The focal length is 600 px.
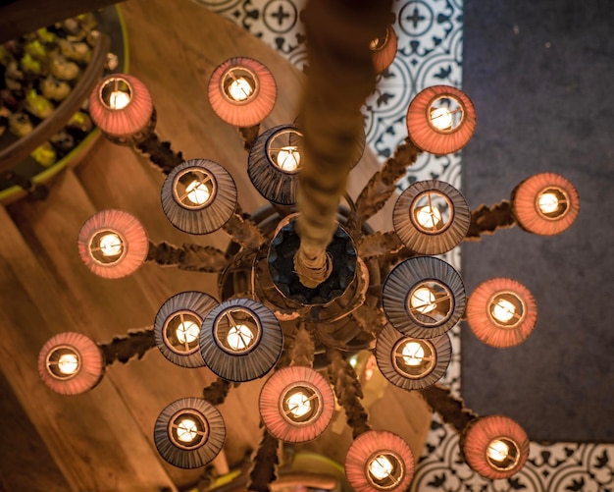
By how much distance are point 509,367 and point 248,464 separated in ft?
4.10

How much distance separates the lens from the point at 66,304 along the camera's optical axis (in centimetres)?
228

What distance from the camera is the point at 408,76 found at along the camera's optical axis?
2.81 meters

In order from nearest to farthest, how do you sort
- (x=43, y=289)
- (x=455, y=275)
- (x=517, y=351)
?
(x=455, y=275), (x=43, y=289), (x=517, y=351)

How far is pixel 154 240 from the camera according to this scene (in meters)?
2.27

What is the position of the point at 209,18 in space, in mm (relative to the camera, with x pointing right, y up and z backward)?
(-372, 867, -2283)

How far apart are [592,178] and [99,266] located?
2281mm

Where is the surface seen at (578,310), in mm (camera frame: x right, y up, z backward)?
(1223, -292, -2703)

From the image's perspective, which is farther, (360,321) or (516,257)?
(516,257)

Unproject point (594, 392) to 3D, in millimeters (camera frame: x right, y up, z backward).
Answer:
(1281, -650, -2666)

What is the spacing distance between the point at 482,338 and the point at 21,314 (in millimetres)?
1663

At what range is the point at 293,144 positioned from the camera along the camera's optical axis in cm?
123

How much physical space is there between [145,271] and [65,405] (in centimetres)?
56

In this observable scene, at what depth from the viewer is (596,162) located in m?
2.75

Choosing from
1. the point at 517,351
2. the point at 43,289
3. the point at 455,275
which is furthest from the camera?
the point at 517,351

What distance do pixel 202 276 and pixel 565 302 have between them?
163 centimetres

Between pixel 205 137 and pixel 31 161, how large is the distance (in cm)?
66

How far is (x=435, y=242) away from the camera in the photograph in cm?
123

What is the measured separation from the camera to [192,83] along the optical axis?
2.28 meters

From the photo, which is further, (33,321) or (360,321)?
(33,321)

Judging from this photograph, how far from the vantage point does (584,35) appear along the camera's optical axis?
2.81m

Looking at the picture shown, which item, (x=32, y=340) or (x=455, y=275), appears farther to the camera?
(x=32, y=340)

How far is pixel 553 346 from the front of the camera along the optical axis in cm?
269
